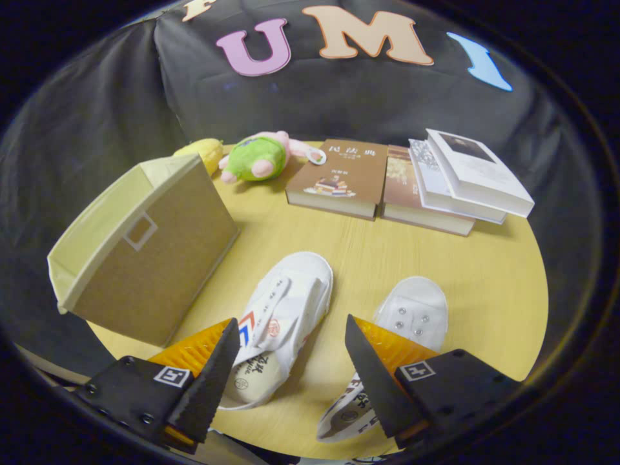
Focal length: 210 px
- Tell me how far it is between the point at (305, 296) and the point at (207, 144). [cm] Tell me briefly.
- The estimated distance from the point at (207, 144) to the point at (305, 296) is 57.1 centimetres.
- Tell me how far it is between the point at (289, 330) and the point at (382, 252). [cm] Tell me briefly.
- The estimated distance from the point at (382, 252) to the point at (289, 330) is 19.5 centimetres.
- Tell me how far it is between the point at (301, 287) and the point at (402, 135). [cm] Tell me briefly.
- The estimated distance from the point at (402, 135) to the point at (301, 287) is 67.6 centimetres.
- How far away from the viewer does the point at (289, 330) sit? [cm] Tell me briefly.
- The point at (289, 330) lies at roughly 17.2 centimetres from the camera.
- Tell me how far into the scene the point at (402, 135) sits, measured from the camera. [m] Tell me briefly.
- From the viewpoint of this photo, the point at (402, 135) is 0.601 metres away.
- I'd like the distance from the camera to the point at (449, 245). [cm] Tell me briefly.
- Looking through the camera, the point at (449, 245) is about 29.4 centimetres away.
